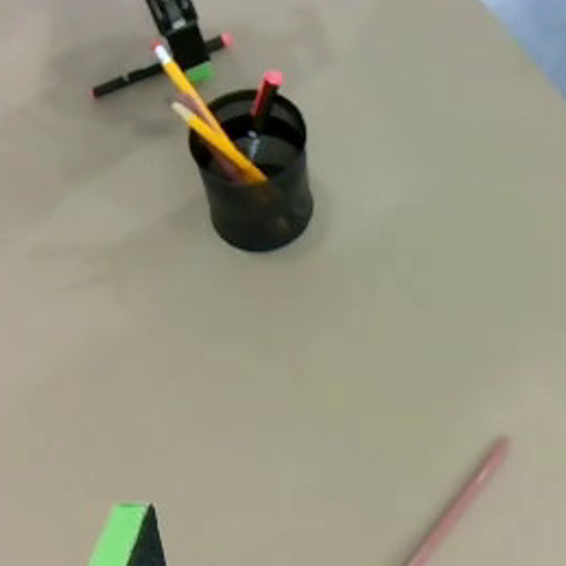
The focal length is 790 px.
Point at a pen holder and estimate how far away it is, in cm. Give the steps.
Location: (256, 217)
Edges: (243, 90), (257, 249)
Size in the image = √((257 − 243)² + (249 − 90)²) = 160 px
True size ≈ 12.0 cm
Depth = focal length × true size ÷ size in the image = 790 × 12.0 ÷ 160 = 59.2 cm
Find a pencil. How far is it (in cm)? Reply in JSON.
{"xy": [499, 449], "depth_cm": 54.3}
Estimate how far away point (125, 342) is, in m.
0.578
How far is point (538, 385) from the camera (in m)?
0.567
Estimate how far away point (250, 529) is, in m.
0.522
